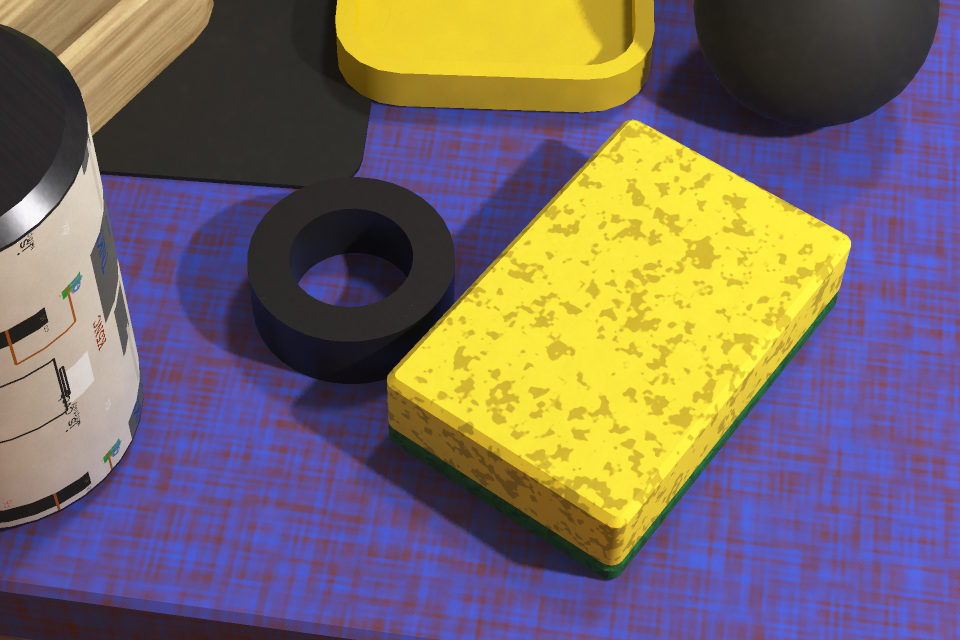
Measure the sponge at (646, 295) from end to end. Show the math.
True size ≈ 11.0 cm
Opposite edges: (483, 500), (740, 177)
Size in pixels = √((740 − 483)² + (500 − 177)²) = 413 px
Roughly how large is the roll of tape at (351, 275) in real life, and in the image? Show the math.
True size ≈ 5.7 cm
Opposite edges: (351, 177), (351, 383)
Size in pixels = 383 − 177 = 206 px
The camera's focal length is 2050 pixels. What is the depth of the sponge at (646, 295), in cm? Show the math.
Depth = focal length × true size / size in pixels = 2050 × 11.0 / 413 = 54.6 cm
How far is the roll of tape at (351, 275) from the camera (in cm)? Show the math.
Depth = focal length × true size / size in pixels = 2050 × 5.7 / 206 = 56.7 cm
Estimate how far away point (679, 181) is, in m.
0.535
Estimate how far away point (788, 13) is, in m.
0.534
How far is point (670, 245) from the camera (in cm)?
52.2
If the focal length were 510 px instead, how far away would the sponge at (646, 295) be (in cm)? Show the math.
Depth = focal length × true size / size in pixels = 510 × 11.0 / 413 = 13.6 cm
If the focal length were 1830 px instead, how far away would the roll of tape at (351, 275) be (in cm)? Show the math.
Depth = focal length × true size / size in pixels = 1830 × 5.7 / 206 = 50.6 cm
